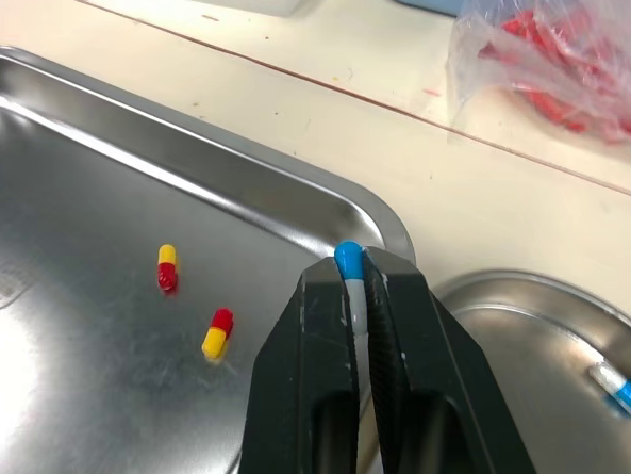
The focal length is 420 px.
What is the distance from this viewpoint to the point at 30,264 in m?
0.183

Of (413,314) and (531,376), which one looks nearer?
(413,314)

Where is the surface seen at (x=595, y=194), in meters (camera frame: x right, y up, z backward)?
(0.151, 0.023, -0.224)

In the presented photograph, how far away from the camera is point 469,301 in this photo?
0.552 feet

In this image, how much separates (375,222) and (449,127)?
11.3 cm

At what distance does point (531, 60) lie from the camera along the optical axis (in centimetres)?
25.8

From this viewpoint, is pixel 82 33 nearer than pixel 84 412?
No

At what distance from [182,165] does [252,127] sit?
51 mm

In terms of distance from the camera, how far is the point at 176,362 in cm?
15.9

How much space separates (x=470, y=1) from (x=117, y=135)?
0.870ft

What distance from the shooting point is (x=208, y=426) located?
5.71 inches

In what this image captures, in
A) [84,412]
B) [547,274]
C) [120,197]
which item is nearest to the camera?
[84,412]

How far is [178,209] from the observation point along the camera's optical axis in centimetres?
20.7

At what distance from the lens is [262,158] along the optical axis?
200 millimetres

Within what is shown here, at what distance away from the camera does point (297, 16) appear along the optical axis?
0.335 m

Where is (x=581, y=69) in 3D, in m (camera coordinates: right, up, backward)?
(0.151, 0.095, -0.235)

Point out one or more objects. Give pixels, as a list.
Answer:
- blue-white capsule (350, 274)

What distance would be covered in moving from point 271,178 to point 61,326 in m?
0.109
